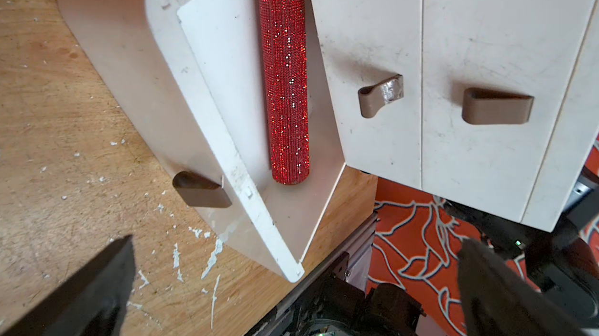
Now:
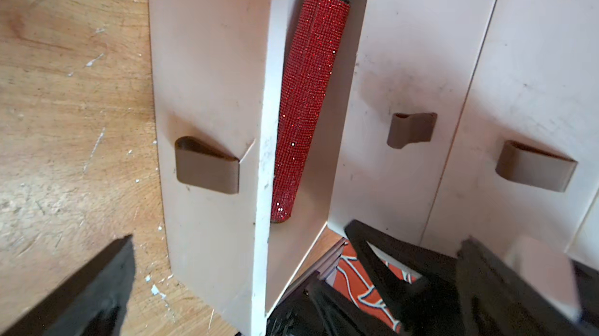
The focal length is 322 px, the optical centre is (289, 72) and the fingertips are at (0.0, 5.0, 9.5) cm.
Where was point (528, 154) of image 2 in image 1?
[484, 101]
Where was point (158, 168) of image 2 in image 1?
[90, 180]
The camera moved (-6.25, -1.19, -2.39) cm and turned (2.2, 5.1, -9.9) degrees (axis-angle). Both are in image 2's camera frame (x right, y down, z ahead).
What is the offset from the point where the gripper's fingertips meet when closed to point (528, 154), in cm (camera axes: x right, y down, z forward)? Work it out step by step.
Same point in image 1: (484, 101)
Lens distortion: small
Without the rotation = (484, 101) rotated by (-2.2, -5.1, 9.9) degrees = (439, 141)
Shift in x = 439 - 528 = -89 px
Pixels from centre = 439 - 289 = 150 px
Depth = (focal length · move right - pixels from centre · move ahead) / shift = (322 · (-6.25) - 150 · (-2.39)) / (-89) = (-2012.5 - (-358.5)) / (-89) = -1654 / (-89) = 18.6 cm
Right of the camera ≈ 13.8 cm
Down from the camera ≈ 4.4 cm
From the fingertips = (right, down, depth) - fingertips = (13.8, 4.4, 18.6) - (0.0, 5.0, 9.5) = (13.8, -0.6, 9.1) cm
Would the fingertips close on that exact spot? no
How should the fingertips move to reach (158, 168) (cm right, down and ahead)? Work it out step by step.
Same point in image 1: (90, 180)
Lens distortion: small
Without the rotation = (90, 180) rotated by (-2.2, -5.1, 9.9) degrees = (27, 160)
Shift in x = 27 - 158 = -131 px
Pixels from centre = 27 - 289 = -262 px
Depth = (focal length · move right - pixels from centre · move ahead) / shift = (322 · (-6.25) - (-262) · (-2.39)) / (-131) = (-2012.5 - 626.18) / (-131) = -2638.68 / (-131) = 20.1 cm
Right of the camera ≈ -8.3 cm
Down from the camera ≈ 5.6 cm
From the fingertips = (right, down, depth) - fingertips = (-8.3, 5.6, 20.1) - (0.0, 5.0, 9.5) = (-8.3, 0.6, 10.6) cm
Would the fingertips close on that exact spot? no
